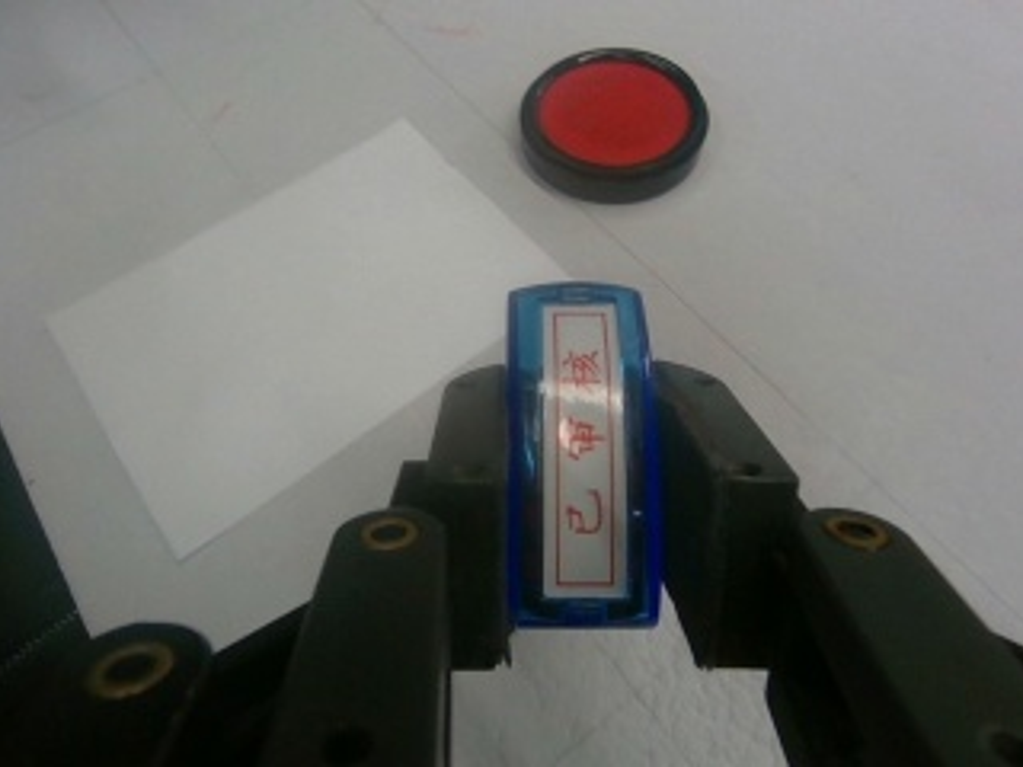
Prompt: How long is the paper at (250,349) physically? Answer in inches. Tell me briefly.
Response: 5.9 inches.

Prompt: I'm wondering how far the blue translucent plastic stamp at (580,385) is from the paper at (250,349). Answer in inches. Tell me briefly.
Response: I get 6.6 inches.

Prompt: Can you tell how far the paper at (250,349) is from the camera? Answer in inches. Tell me briefly.
Response: It's 9.0 inches away.

Prompt: i need the depth for the blue translucent plastic stamp at (580,385)
Answer in inches. Tell me briefly.
Response: The blue translucent plastic stamp at (580,385) sits about 3.6 inches away.

